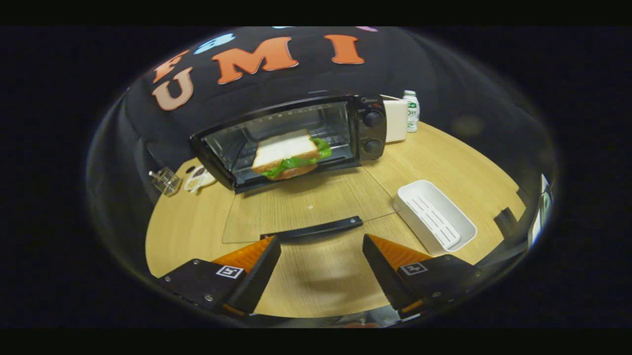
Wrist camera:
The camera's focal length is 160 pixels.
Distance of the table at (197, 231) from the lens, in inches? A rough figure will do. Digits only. 11
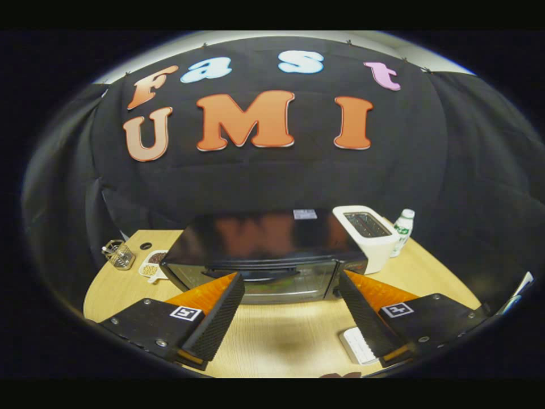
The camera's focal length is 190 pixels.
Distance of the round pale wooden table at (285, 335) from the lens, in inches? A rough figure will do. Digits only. 11
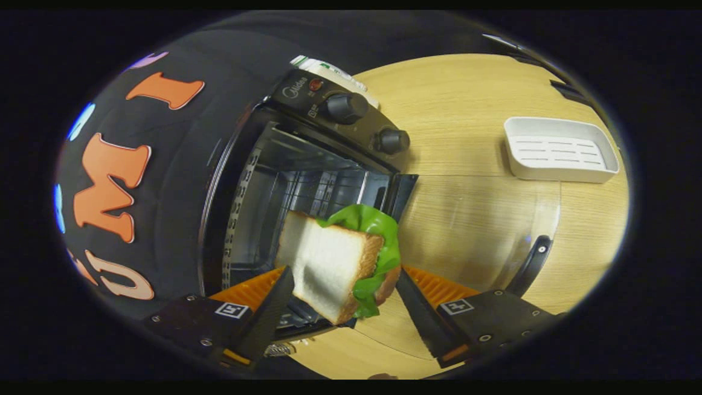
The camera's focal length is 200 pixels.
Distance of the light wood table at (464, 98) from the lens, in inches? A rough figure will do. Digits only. 8
